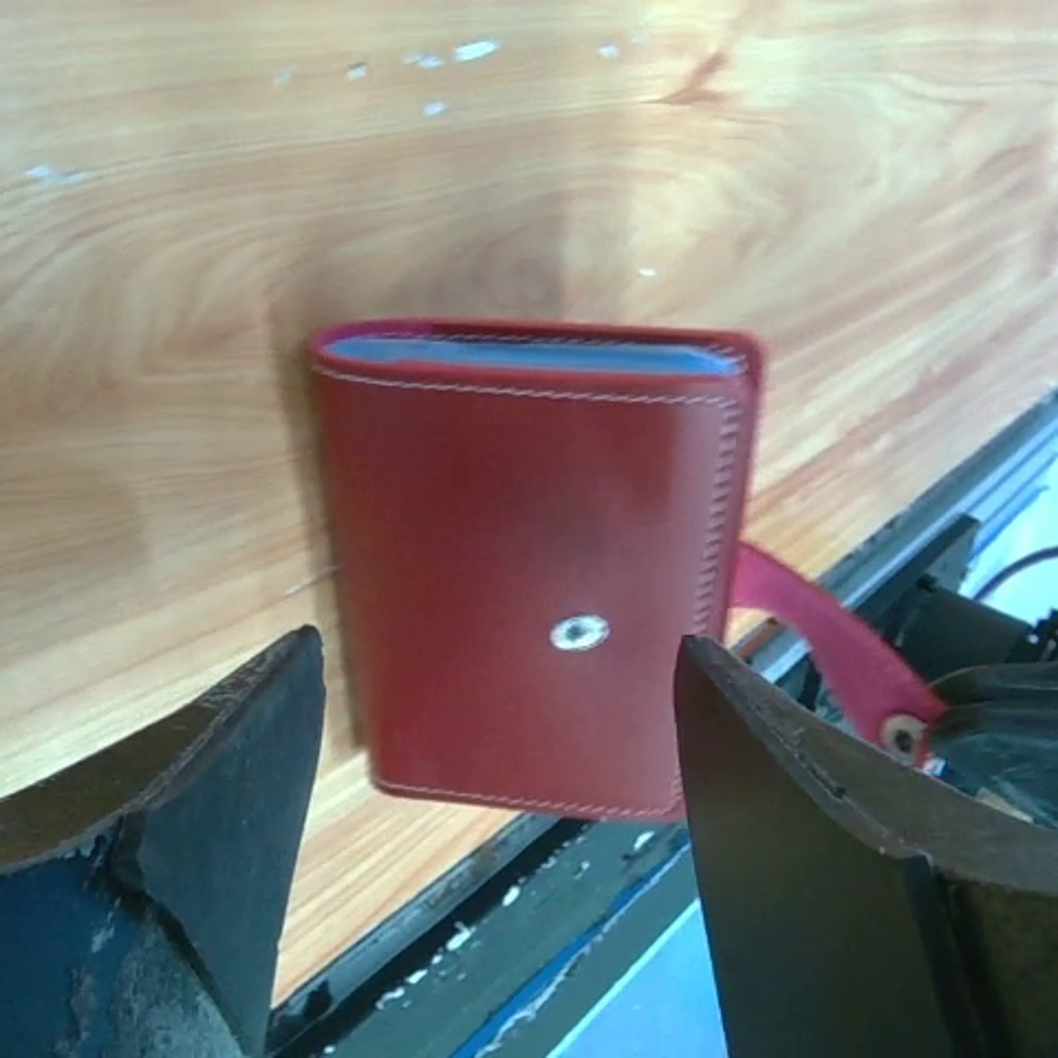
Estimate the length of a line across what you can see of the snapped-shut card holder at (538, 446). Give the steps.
Real size: about 7.3 cm
Edges: (338, 560), (730, 577)
Apparent size = sqrt((730 - 338)^2 + (577 - 560)^2) = 392 px
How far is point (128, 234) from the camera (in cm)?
13.5
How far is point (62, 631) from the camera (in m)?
0.152
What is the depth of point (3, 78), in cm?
11.6
